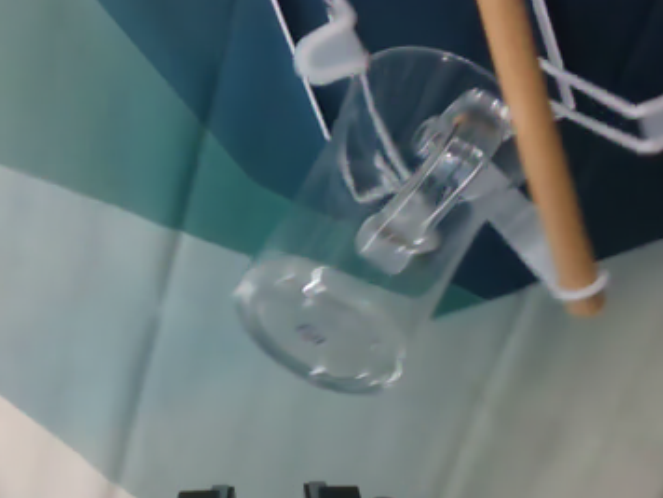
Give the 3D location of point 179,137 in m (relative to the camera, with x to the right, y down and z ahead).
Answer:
(-0.084, -0.062, 0.465)

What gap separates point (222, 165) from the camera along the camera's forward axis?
474mm

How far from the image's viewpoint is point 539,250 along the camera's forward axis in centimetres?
34.9

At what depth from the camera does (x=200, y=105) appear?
46.0 cm

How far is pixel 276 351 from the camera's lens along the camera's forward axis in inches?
13.33

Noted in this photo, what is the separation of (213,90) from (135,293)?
13.1 centimetres

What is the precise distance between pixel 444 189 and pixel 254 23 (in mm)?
188

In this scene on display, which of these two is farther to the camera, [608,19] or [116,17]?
[608,19]

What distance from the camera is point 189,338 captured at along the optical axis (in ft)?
1.680

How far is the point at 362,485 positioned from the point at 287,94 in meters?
0.271

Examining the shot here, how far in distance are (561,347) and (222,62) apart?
0.280 meters

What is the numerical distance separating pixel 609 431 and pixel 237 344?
0.261m

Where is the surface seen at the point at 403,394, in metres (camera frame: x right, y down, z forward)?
(0.046, 0.094, 0.547)

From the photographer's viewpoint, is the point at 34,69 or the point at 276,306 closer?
the point at 276,306

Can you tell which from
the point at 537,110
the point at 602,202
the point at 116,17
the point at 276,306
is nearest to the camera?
the point at 537,110

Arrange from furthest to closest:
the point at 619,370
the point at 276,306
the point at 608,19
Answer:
the point at 619,370 → the point at 608,19 → the point at 276,306

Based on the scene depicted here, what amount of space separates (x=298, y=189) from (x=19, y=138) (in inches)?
6.18

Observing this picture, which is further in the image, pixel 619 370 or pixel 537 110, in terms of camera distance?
pixel 619 370

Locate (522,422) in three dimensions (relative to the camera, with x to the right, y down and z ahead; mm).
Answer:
(127, 115, 566)

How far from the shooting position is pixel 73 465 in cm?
53.4

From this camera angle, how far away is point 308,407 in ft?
1.777

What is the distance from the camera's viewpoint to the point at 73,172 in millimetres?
465

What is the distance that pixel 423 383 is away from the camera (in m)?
0.546
